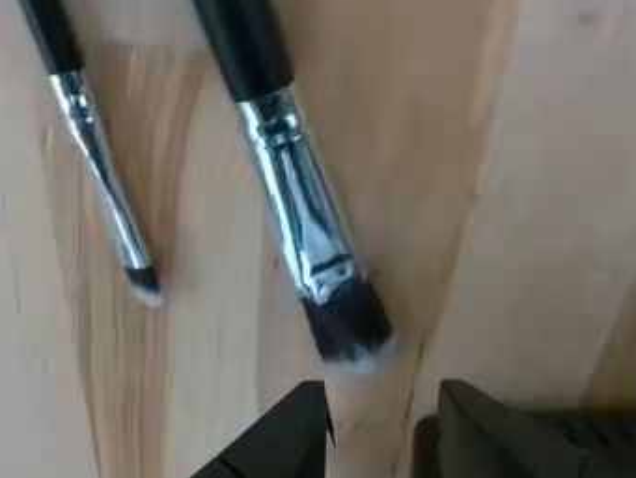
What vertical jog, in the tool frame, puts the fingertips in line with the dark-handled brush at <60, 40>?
up 62 millimeters
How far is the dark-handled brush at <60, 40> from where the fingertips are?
86 millimeters
